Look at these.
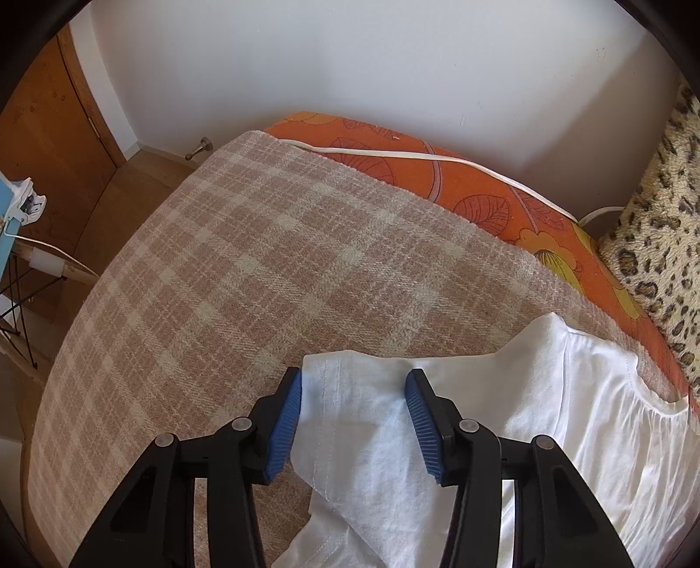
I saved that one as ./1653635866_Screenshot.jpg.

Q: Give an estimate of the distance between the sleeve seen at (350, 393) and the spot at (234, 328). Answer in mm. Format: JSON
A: {"estimate_mm": 83}
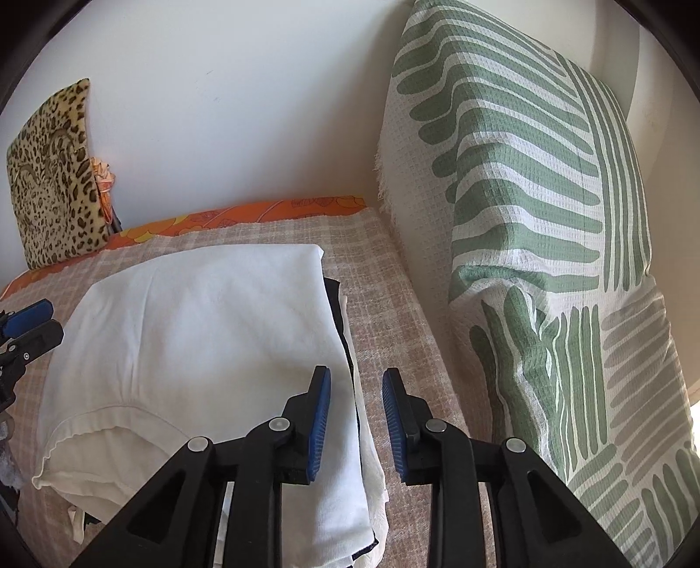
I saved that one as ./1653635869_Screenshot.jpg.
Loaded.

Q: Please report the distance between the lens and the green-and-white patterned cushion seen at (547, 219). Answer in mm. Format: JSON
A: {"estimate_mm": 250}
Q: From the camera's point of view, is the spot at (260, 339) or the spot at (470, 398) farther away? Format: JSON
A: {"estimate": "spot at (470, 398)"}
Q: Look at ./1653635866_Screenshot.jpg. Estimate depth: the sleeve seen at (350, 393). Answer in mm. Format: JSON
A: {"estimate_mm": 124}
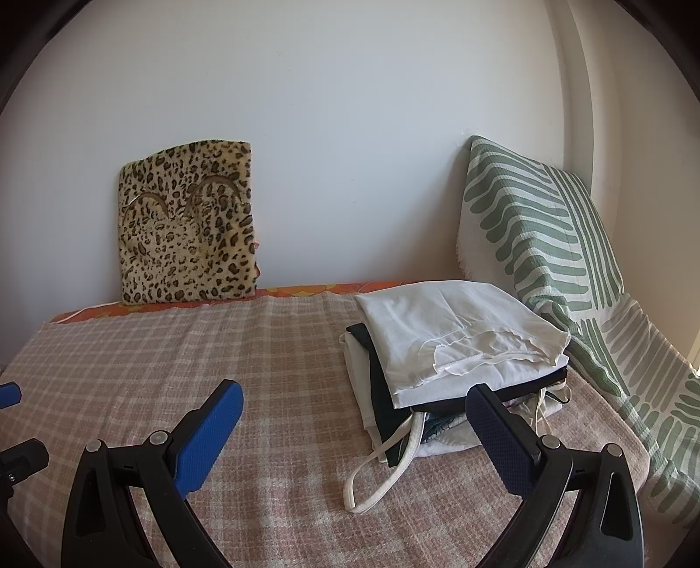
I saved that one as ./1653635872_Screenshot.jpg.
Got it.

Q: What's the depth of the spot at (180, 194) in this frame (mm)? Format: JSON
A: {"estimate_mm": 469}
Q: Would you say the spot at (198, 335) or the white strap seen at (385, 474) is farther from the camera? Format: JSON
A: {"estimate": "spot at (198, 335)"}
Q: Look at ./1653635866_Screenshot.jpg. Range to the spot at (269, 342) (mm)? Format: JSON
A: {"estimate_mm": 153}
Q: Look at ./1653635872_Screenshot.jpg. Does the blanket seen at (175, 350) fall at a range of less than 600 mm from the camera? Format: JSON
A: {"estimate": true}
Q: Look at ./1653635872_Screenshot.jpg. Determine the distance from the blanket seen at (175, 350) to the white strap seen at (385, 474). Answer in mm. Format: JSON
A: {"estimate_mm": 344}
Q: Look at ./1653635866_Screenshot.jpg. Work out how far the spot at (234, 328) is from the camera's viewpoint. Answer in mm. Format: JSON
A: {"estimate_mm": 155}
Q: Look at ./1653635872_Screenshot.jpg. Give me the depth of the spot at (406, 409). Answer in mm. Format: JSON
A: {"estimate_mm": 220}
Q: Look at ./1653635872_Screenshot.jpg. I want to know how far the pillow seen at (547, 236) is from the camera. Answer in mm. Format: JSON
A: {"estimate_mm": 524}
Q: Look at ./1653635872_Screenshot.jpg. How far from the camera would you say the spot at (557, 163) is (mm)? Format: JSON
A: {"estimate_mm": 725}
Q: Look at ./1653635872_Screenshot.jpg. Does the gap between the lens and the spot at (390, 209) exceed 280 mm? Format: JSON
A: {"estimate": true}
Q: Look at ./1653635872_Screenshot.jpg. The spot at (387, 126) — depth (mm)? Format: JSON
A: {"estimate_mm": 570}
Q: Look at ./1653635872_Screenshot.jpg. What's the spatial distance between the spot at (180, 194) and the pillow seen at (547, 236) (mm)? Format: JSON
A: {"estimate_mm": 860}
